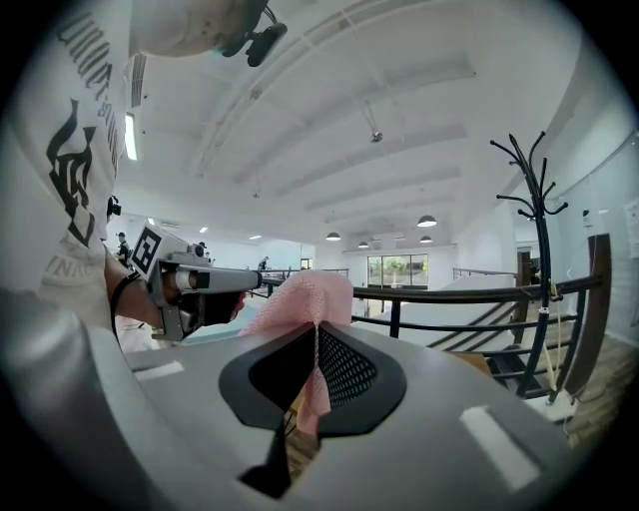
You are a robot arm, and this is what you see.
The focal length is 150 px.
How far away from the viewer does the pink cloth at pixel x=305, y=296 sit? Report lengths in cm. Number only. 11.4
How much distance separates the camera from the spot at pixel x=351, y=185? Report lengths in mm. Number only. 4275
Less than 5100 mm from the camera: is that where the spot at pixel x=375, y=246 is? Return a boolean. false
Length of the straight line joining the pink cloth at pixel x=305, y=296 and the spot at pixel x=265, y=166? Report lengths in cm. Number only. 418.5
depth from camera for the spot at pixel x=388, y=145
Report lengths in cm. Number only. 273.5
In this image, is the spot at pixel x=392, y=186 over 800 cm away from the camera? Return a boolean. false
